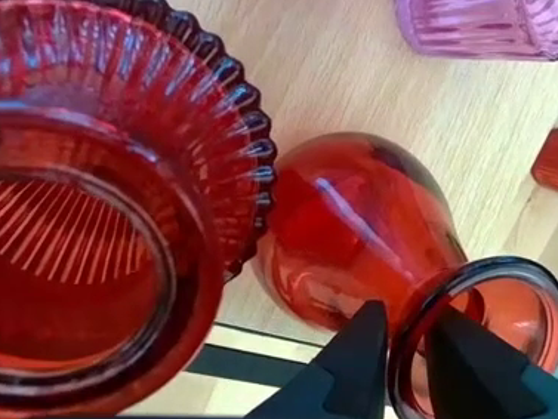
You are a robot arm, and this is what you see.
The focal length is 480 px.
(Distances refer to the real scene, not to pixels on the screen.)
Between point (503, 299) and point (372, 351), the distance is 4 centimeters.
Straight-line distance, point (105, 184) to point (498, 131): 18 centimeters.
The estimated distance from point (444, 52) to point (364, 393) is 13 centimeters.
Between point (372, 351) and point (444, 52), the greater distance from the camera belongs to point (444, 52).
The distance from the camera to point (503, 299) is 10 centimeters.
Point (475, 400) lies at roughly 7 centimeters from the camera.
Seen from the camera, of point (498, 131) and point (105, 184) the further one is point (498, 131).
